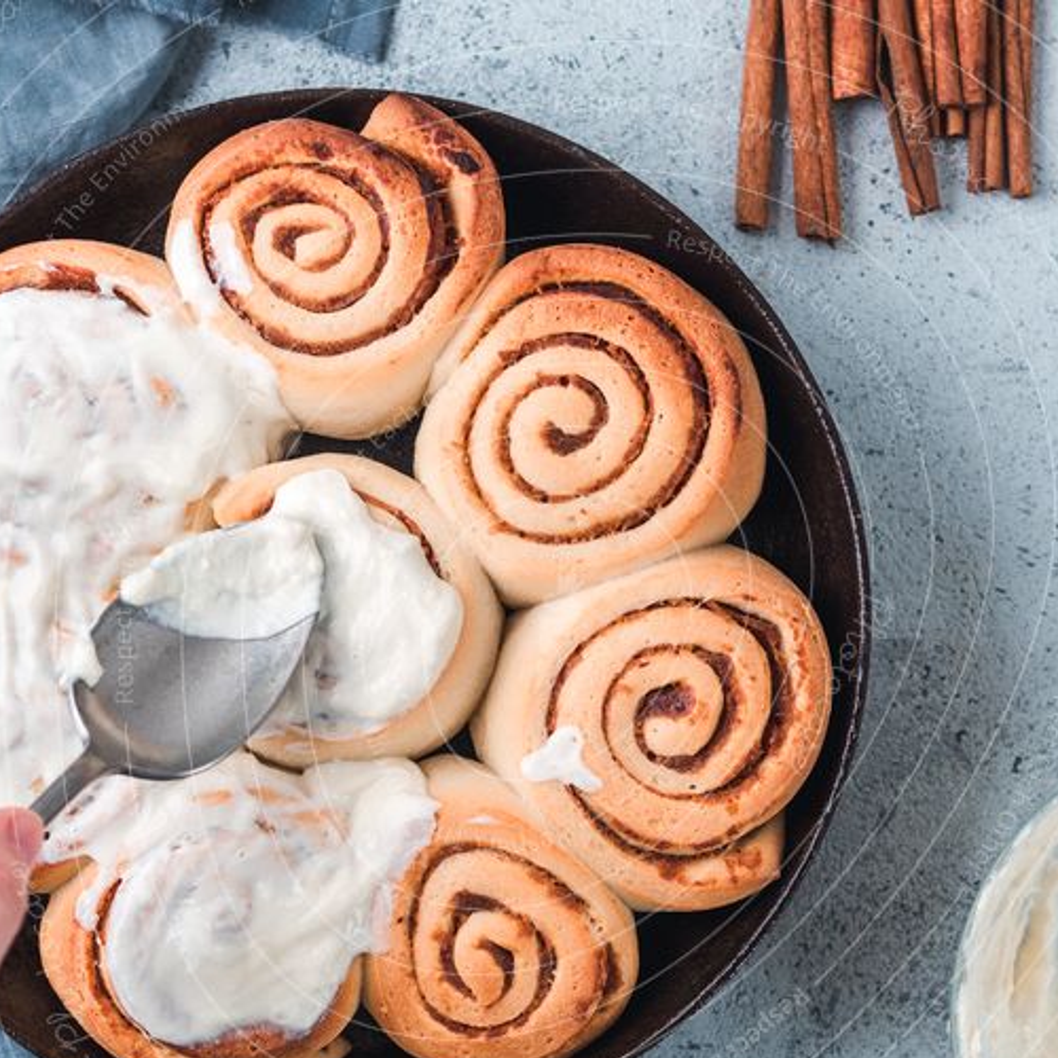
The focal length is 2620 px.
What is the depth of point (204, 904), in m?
0.621
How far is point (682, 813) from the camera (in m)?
0.623
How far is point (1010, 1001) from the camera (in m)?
0.662
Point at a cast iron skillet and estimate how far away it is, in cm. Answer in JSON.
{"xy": [538, 216], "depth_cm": 66.3}
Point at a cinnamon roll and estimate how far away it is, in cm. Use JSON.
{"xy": [231, 919], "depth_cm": 62.2}
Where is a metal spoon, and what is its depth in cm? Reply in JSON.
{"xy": [170, 699], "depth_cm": 61.4}
